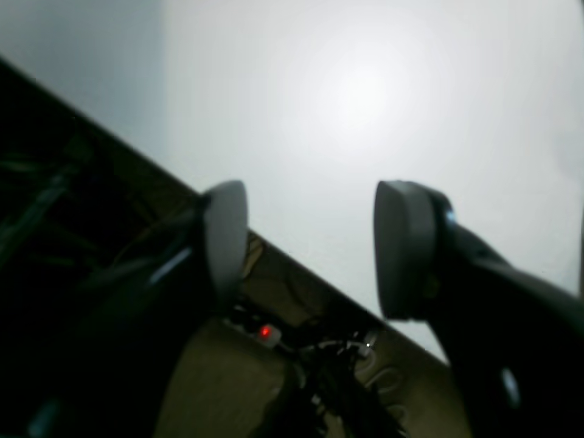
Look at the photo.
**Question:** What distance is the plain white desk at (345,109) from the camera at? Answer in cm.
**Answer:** 19.4

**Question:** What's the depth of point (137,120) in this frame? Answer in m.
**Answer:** 0.180

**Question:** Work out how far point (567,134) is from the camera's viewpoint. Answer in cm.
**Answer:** 20.9

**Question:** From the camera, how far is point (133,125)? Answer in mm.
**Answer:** 179

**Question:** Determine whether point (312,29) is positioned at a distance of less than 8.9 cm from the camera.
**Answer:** No

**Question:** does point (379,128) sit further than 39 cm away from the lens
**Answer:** No

